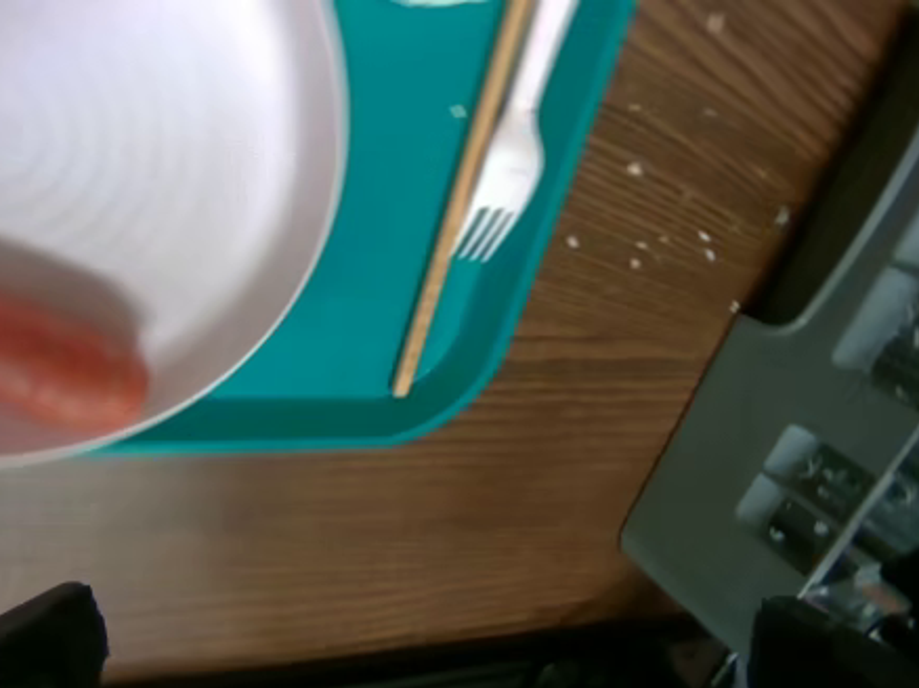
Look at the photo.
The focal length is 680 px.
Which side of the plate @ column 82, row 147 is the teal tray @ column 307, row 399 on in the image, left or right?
right
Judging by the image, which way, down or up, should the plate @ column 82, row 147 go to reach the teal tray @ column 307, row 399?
down
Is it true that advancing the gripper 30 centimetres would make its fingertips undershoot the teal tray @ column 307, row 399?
no
